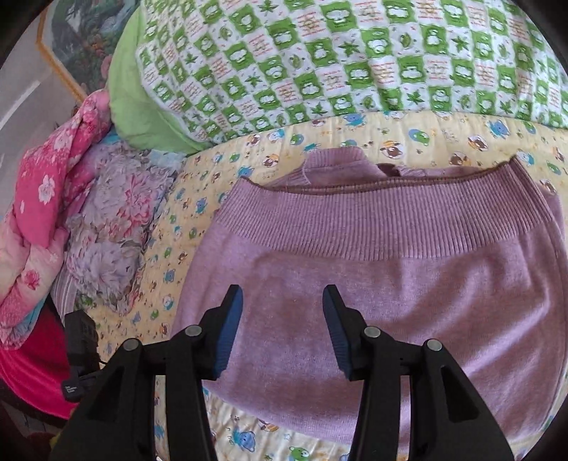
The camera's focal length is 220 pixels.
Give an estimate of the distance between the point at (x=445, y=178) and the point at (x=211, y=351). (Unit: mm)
250

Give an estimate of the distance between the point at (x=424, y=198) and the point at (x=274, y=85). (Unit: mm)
277

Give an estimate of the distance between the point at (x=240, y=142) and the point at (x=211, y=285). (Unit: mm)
284

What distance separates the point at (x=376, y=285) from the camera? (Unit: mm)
176

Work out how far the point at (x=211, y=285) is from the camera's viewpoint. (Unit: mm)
261

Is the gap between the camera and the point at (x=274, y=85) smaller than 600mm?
yep

